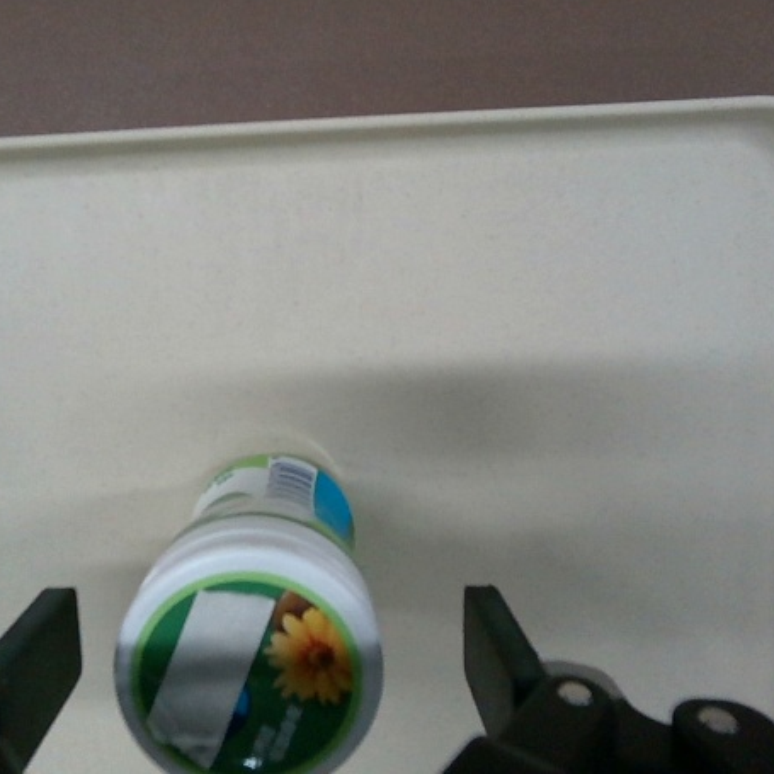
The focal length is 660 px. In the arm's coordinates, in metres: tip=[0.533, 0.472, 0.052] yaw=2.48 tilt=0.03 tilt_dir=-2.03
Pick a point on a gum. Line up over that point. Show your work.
Gum: pixel (250, 660)
Where the gripper would land: (274, 591)
Offset right in the image: about -0.003 m
Offset up in the image: about -0.002 m
Image right, in the arm's axes = (cos(yaw), sin(yaw)) = (cos(2.48), sin(2.48)) = (-0.789, 0.614)
Image up, in the arm's axes = (-sin(yaw), cos(yaw)) = (-0.614, -0.789)
Move = offset right * image right + offset up * image up = -0.003 * (-0.789, 0.614) + (-0.002) * (-0.614, -0.789) = (0.004, 0.000) m
Goal = tip + move = (0.533, 0.472) + (0.004, 0.000) = (0.537, 0.472) m
Length of the move = sqrt(0.004^2 + 0.000^2) = 0.004 m
Lined up before moving (within 0.02 m)? 0.004 < 0.02, so yes
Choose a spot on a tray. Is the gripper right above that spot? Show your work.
Tray: pixel (274, 298)
Where the gripper would land: (274, 591)
Offset right in the image: about -0.002 m
Offset up in the image: about 0.069 m
Image right, in the arm's axes = (cos(yaw), sin(yaw)) = (cos(2.48), sin(2.48)) = (-0.789, 0.614)
Image up, in the arm's axes = (-sin(yaw), cos(yaw)) = (-0.614, -0.789)
Move = offset right * image right + offset up * image up = -0.002 * (-0.789, 0.614) + 0.069 * (-0.614, -0.789) = (-0.041, -0.056) m
Goal = tip + move = (0.533, 0.472) + (-0.041, -0.056) = (0.492, 0.416) m
Length of the move = sqrt((-0.041)^2 + (-0.056)^2) = 0.069 m
Lined up (within 0.02 m)? 0.069 >= 0.02, so no
